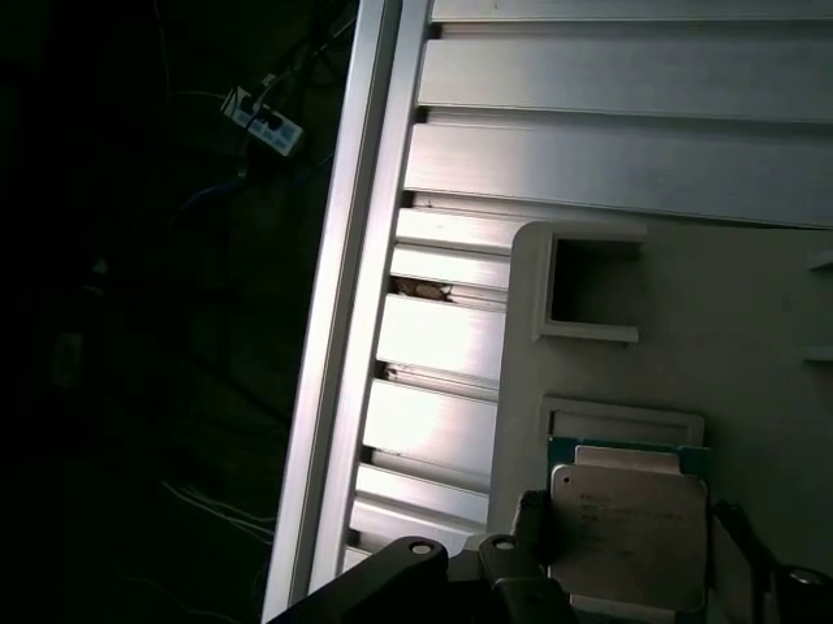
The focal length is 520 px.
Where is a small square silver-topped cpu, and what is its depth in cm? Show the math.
Position in the image: (631, 525)
Edge pixels: (621, 600), (633, 471)
Span in the image = sqrt((633 - 621)^2 + (600 - 471)^2) = 130 px
Actual span ≈ 3.5 cm
Distance from the camera = focal length * actual span / span in the image = 520 * 3.5 / 130 = 14.0 cm
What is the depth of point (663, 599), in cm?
13.7
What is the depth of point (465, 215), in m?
0.223
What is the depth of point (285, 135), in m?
1.093
